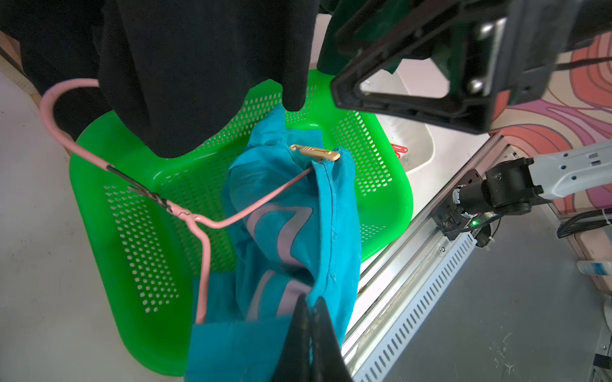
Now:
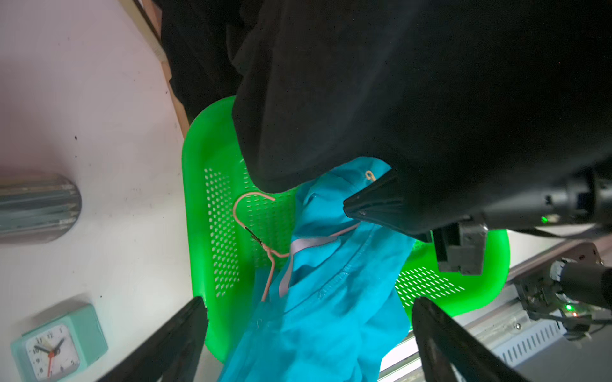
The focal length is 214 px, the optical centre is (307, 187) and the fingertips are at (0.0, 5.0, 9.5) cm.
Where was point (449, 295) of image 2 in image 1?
[374, 234]
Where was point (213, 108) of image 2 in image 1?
[99, 122]
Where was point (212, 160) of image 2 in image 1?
[113, 177]
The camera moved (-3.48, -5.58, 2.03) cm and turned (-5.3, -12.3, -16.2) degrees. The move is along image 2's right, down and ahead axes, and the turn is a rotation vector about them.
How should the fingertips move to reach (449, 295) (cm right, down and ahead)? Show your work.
Match in image 1: (374, 234)
Lens distortion: small, but non-square pixels can throw off triangulation
Depth ≈ 25.8 cm
Right of the camera ≈ 17.2 cm
Down from the camera ≈ 12.2 cm
Offset = (right, down, depth) − fingertips = (17.2, 12.2, 25.8) − (0.0, 5.0, 9.5) = (17.2, 7.2, 16.3) cm
If I closed now, would that point be between the fingertips? no
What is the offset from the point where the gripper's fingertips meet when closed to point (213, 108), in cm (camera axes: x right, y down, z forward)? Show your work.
Match in image 1: (99, 122)
Lens distortion: small
With the camera's turn undone = (99, 122) rotated by (5.3, 12.3, 16.2) degrees = (192, 68)
Shift in y = 68 − 108 = -40 px
Pixels from centre = 68 − 187 = -119 px
Depth = (focal length × move down − pixels from centre × move ahead) ÷ shift = (214 × (-5.58) − (-119) × 2.03) ÷ (-40) = (-1194.12 − (-241.57)) ÷ (-40) = -952.55 ÷ (-40) = 23.8 cm
Right of the camera ≈ -10.4 cm
Down from the camera ≈ -8.2 cm
Offset = (right, down, depth) − fingertips = (-10.4, -8.2, 23.8) − (0.0, 5.0, 9.5) = (-10.4, -13.2, 14.3) cm
If I closed now, would that point be between the fingertips? no
